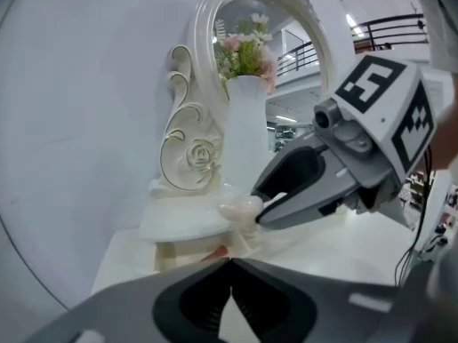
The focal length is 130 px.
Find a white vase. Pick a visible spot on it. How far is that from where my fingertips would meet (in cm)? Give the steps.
Where the fingertips would meet: at (235, 252), depth ≈ 11.0 cm
White vase: at (246, 134), depth ≈ 20.8 cm
Ahead = object depth - fingertip depth = 20.8 - 11.0 = 9.8 cm
Right of the fingertips ≈ 2.6 cm
Down from the fingertips ≈ -14.6 cm
Total distance = sqrt(ahead^2 + right^2 + down^2) = sqrt(9.8^2 + 2.6^2 + (-14.6)^2) = 17.8 cm
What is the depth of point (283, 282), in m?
0.062
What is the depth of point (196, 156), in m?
0.267
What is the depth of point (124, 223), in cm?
30.9
